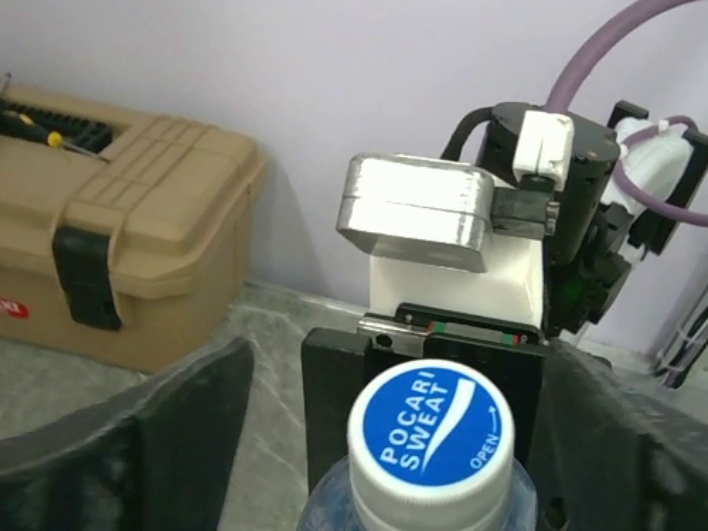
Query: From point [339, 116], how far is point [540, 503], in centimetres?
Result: 59.8 cm
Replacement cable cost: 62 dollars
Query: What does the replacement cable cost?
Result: The replacement cable costs 62 dollars.
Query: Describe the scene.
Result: A bottle with a white and blue cap stands in the foreground between dark gripper fingers. Behind it is a black and silver mechanical device with purple cables, and a tan toolbox sits on the grey floor to the left. The wall behind is plain and pale.
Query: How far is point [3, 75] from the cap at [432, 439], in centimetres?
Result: 86.3 cm
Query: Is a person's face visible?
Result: No, none is visible.
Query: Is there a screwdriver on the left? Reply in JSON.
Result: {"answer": "yes"}
